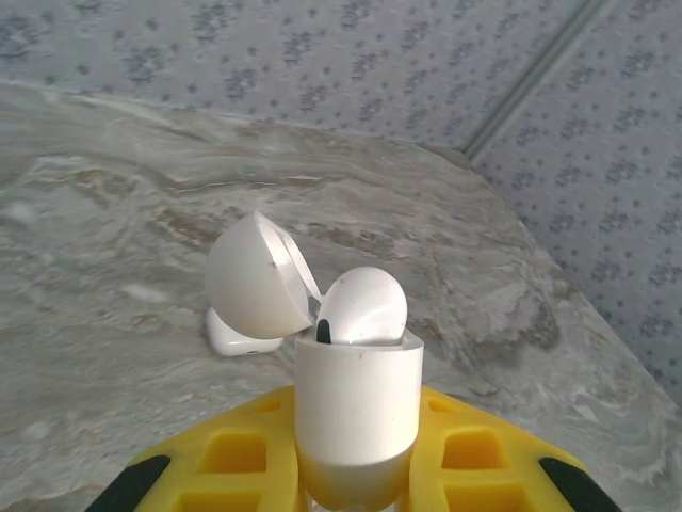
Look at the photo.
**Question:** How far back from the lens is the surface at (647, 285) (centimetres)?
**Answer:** 69.8 centimetres.

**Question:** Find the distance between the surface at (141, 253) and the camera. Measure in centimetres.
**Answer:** 34.4 centimetres.

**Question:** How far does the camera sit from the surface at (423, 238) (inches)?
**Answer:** 22.5 inches.

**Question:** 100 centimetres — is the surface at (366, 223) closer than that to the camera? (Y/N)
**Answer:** Y.

